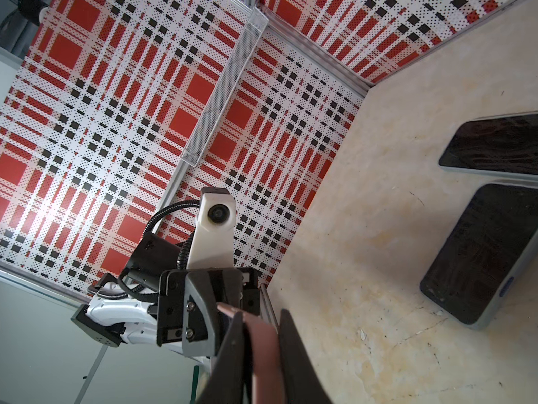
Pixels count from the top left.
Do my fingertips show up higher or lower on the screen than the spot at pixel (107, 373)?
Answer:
The fingertips are higher in the picture.
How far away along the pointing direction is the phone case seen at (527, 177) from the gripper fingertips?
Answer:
Looks like 16.2 cm.
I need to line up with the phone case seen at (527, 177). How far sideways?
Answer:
For the phone case seen at (527, 177): 29.2 cm right.
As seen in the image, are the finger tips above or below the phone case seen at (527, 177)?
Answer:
In the image, the finger tips are below the phone case seen at (527, 177).
